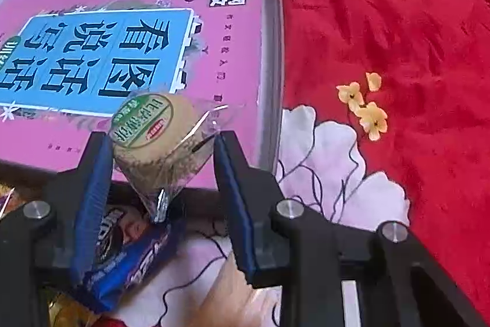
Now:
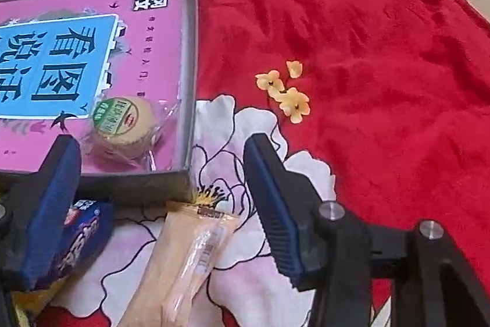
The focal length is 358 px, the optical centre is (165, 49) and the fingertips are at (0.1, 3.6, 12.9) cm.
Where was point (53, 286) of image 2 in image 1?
[112, 297]
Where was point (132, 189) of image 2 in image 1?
[204, 200]
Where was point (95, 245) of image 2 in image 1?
[162, 258]
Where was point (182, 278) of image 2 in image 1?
[253, 301]
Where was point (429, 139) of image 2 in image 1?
out of view
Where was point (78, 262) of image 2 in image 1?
[144, 277]
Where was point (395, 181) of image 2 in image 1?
[464, 209]
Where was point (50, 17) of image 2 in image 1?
[120, 7]
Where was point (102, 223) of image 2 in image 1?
[171, 236]
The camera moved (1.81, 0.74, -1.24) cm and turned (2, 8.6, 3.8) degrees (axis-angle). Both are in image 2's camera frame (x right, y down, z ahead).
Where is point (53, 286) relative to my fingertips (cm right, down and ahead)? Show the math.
In image 1: (112, 297)
Lens distortion: large, but it mostly cancels out here
Corrected for the turn = (112, 297) rotated by (-2, -8.6, -3.8) degrees = (72, 329)
Shift in y = 329 - 286 = 43 px
Pixels from centre = 329 - 49 = 280 px
Depth = (focal length * move down - pixels from centre * move ahead) / shift = (358 * 0.74 - 280 * (-1.24)) / 43 = (264.92 - (-347.2)) / 43 = 612.12 / 43 = 14.2 cm
Right of the camera: about -5.5 cm
Down from the camera: about 11.7 cm
From the fingertips = (right, down, depth) - fingertips = (-5.5, 11.7, 14.2) - (0.1, 3.6, 12.9) = (-5.6, 8.1, 1.3) cm
Would the fingertips close on that exact spot? no
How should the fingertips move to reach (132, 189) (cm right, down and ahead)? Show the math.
In image 1: (204, 200)
Lens distortion: too large to triangulate
Depth by eye: about 16.7 cm
Right of the camera: about -1.6 cm
Down from the camera: about 6.9 cm
From the fingertips = (right, down, depth) - fingertips = (-1.6, 6.9, 16.7) - (0.1, 3.6, 12.9) = (-1.7, 3.3, 3.8) cm
Would the fingertips close on that exact spot? no
